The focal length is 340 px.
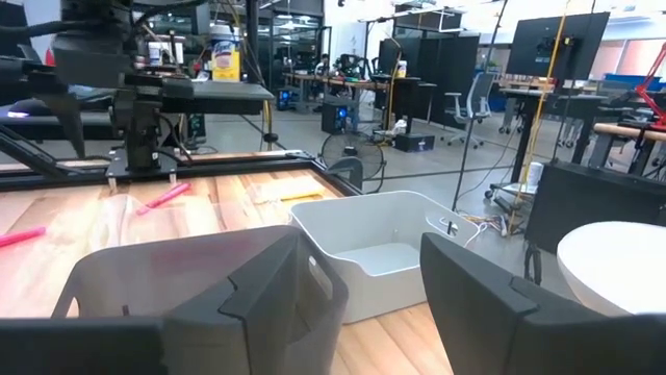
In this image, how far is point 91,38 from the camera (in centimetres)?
32.5

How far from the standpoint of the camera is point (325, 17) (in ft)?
16.30

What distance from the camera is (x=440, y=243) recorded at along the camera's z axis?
0.315 ft

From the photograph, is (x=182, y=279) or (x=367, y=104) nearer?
(x=182, y=279)

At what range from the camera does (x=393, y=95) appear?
4904 mm

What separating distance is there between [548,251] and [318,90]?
4.34 m

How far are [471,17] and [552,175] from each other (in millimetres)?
3116

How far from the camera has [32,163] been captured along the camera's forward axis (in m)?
0.60

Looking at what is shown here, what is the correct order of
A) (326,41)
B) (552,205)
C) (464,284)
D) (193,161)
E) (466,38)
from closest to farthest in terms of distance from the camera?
(464,284)
(193,161)
(552,205)
(466,38)
(326,41)

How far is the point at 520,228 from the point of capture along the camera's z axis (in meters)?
2.65

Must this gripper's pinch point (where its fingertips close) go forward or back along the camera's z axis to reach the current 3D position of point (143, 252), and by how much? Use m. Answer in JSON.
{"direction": "forward", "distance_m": 0.197}

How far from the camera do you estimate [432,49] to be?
15.559ft

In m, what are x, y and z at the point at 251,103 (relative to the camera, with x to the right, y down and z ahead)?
(-0.238, -0.263, 1.027)

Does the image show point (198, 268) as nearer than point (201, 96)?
Yes

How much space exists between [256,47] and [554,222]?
2067 millimetres

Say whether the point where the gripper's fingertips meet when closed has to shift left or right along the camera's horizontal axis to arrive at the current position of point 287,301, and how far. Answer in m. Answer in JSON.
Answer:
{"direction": "left", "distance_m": 0.022}

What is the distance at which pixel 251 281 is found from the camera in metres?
0.07

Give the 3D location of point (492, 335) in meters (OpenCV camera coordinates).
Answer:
(0.033, 0.030, 0.068)

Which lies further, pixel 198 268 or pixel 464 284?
pixel 198 268

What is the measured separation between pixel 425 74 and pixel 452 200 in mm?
2449

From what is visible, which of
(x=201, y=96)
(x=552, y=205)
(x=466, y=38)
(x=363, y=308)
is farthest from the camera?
(x=466, y=38)

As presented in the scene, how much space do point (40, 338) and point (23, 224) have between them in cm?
62.5

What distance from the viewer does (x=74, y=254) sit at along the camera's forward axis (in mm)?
428

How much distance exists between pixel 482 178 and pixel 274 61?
11.440 ft

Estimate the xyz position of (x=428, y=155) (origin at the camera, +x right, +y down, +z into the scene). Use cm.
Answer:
(137.7, -47.8, 469.1)

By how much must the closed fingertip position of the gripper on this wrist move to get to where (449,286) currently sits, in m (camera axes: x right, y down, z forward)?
(0.020, 0.006, -0.023)

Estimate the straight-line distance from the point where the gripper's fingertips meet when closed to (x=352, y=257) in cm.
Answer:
36.0
